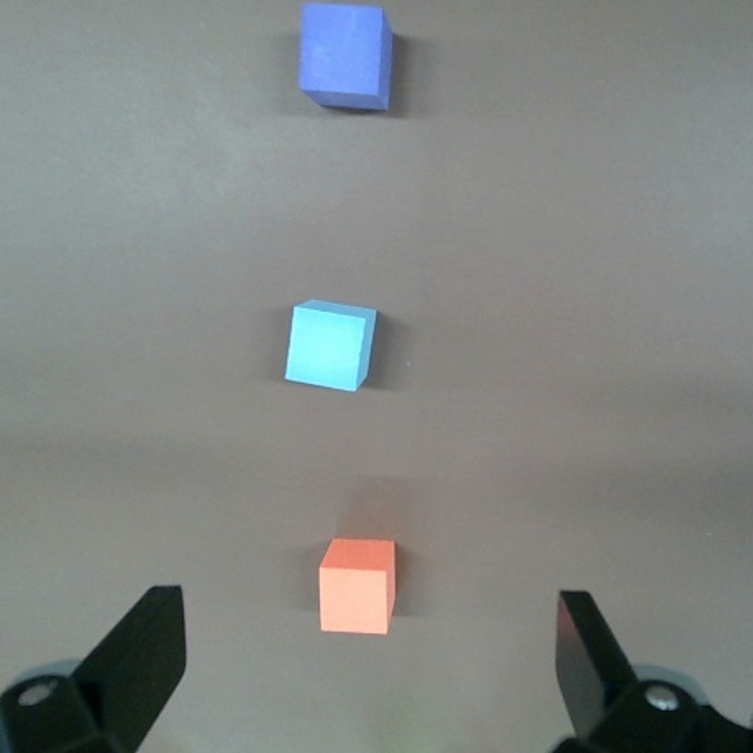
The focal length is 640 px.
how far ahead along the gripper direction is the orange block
around 38.2 centimeters

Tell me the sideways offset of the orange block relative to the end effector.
left by 3.8 centimeters

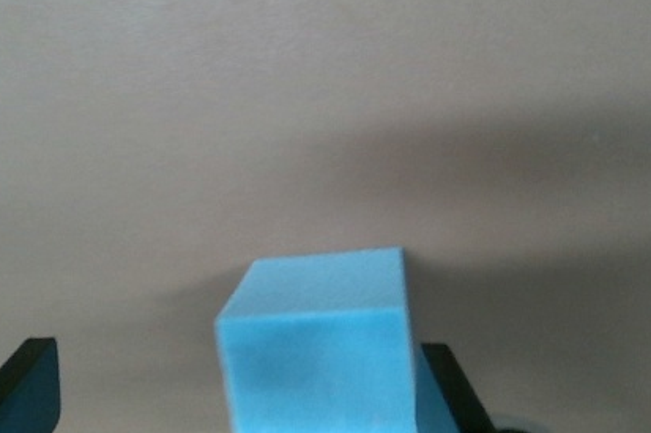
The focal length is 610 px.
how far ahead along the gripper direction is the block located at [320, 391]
around 1.4 centimeters

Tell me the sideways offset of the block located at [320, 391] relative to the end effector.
right by 2.2 centimeters

